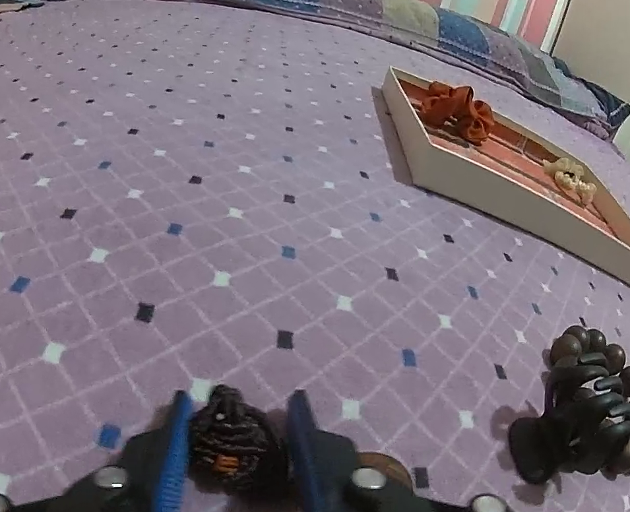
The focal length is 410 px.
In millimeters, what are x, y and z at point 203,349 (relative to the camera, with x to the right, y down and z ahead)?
(-38, 32, 135)

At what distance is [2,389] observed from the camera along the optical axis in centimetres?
9.5

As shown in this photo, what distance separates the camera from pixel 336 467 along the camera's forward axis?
0.273 feet

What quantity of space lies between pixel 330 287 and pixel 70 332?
11.0 cm

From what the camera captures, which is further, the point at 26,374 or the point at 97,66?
the point at 97,66

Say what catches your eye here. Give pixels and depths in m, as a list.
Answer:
- white tray [501,193]: 0.288 m

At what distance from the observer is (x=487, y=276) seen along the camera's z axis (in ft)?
0.768

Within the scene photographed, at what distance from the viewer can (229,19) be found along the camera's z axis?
68.3 centimetres

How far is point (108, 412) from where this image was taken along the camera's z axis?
10.5cm

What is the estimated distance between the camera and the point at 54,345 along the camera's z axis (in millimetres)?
115

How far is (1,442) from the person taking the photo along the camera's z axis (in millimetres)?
83

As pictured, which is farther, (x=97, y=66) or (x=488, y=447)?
(x=97, y=66)

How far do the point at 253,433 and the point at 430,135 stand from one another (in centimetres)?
36.5

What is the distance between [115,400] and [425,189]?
0.839ft

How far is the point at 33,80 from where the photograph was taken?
29.4 centimetres

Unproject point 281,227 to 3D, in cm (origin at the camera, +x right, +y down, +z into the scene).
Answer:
(-1.7, -1.5, 20.6)

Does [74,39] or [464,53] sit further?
[464,53]

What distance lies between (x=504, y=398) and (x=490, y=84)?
1020 millimetres
